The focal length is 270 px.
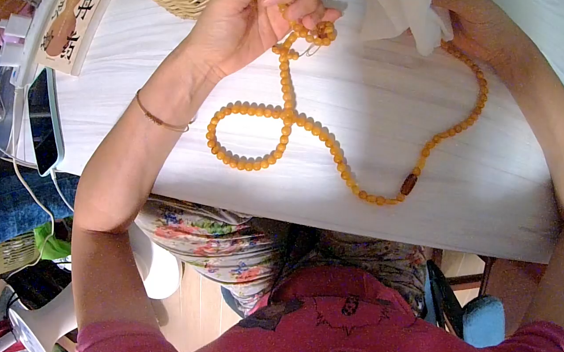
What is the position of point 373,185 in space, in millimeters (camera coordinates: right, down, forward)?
(76, 7, 217)

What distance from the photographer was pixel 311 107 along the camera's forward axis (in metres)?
0.224

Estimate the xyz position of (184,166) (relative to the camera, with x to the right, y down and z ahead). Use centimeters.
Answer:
(-9.4, -1.0, 25.1)

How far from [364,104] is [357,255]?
0.293 m

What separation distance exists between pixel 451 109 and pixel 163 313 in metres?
1.600

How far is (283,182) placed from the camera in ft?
0.767

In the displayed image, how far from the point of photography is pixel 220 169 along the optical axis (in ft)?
0.798

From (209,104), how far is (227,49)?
0.071m

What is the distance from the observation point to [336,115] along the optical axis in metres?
0.221

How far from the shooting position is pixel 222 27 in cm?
15.9

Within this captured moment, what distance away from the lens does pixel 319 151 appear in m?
0.223

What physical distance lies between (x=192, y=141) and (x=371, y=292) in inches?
14.12

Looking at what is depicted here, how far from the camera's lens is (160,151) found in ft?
0.750

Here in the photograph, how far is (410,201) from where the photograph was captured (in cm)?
21.2

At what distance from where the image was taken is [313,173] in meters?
0.227

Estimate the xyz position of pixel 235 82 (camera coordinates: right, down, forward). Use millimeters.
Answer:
(-43, -86, 236)
